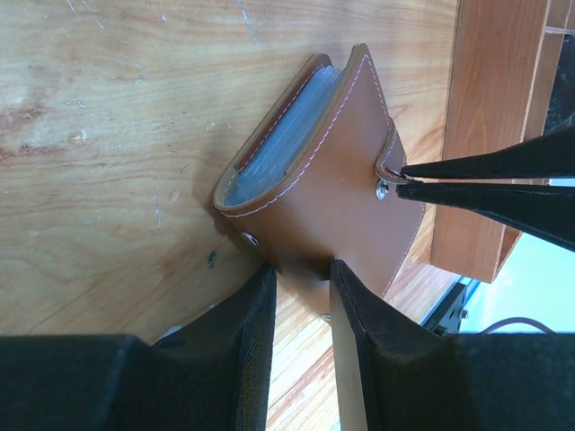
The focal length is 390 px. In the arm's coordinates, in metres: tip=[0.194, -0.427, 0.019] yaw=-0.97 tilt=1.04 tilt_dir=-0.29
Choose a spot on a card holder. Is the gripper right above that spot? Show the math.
Card holder: at (322, 180)
Where the gripper would land: (303, 267)
Error right in the picture ≈ -0.011 m (as if seen from straight overhead; perspective puts the point's pixel right of the landing spot)
Error up in the picture ≈ 0.038 m
Picture right, in the arm's axes = (cos(yaw), sin(yaw)) = (cos(-0.97), sin(-0.97)) = (0.565, -0.825)
Picture up, in the arm's axes = (-sin(yaw), cos(yaw)) = (0.825, 0.565)
Move = error right × picture right + error up × picture up = -0.011 × (0.565, -0.825) + 0.038 × (0.825, 0.565) = (0.025, 0.031) m
New position = tip + move = (0.194, -0.427) + (0.025, 0.031) = (0.219, -0.396) m
Distance to move = √(0.025² + 0.031²) = 0.040 m
Lined up (within 0.02 m)? 0.040 ≥ 0.02, so no
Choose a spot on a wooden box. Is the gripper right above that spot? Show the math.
Wooden box: at (492, 107)
Where the gripper would land: (303, 267)
Error right in the picture ≈ 0.170 m
Error up in the picture ≈ 0.059 m
Picture right, in the arm's axes = (cos(yaw), sin(yaw)) = (cos(-0.97), sin(-0.97)) = (0.565, -0.825)
Picture up, in the arm's axes = (-sin(yaw), cos(yaw)) = (0.825, 0.565)
Move = error right × picture right + error up × picture up = 0.170 × (0.565, -0.825) + 0.059 × (0.825, 0.565) = (0.145, -0.107) m
New position = tip + move = (0.194, -0.427) + (0.145, -0.107) = (0.339, -0.534) m
Distance to move = √(0.145² + (-0.107)²) = 0.180 m
Lined up (within 0.02 m)? 0.180 ≥ 0.02, so no
